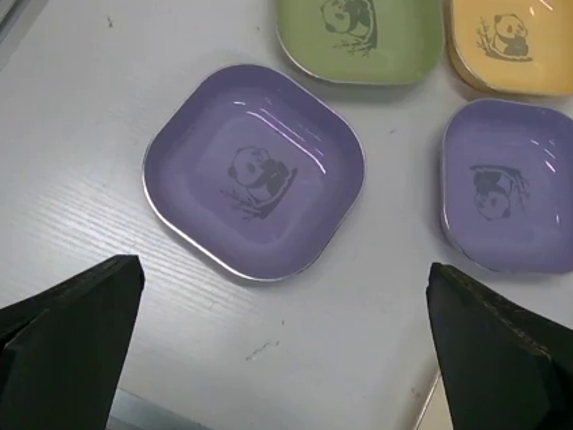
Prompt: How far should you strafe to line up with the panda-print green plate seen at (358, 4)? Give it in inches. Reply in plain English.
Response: Relative to the jaws, the side-to-side position of the panda-print green plate seen at (358, 4) is 2.1 in right.

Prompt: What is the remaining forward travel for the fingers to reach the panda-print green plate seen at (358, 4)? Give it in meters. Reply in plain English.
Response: To be level with the panda-print green plate seen at (358, 4), the gripper must still advance 0.354 m.

